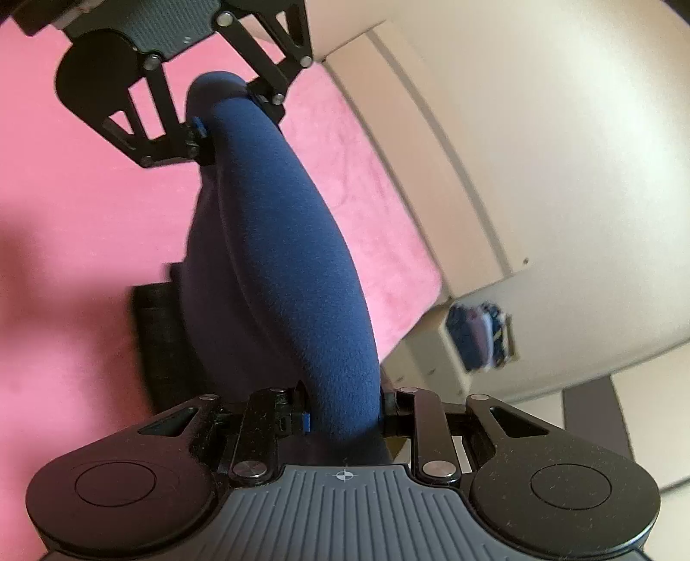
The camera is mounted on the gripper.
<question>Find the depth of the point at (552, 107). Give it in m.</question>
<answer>0.963 m</answer>
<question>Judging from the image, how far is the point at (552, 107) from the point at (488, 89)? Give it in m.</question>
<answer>0.281 m</answer>
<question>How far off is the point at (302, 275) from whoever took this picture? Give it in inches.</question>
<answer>4.2 in</answer>
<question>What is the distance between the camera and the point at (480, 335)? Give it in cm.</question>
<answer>130.4 cm</answer>
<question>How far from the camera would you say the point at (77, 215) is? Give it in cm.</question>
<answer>41.5 cm</answer>
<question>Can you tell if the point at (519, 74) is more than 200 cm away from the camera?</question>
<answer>Nope</answer>
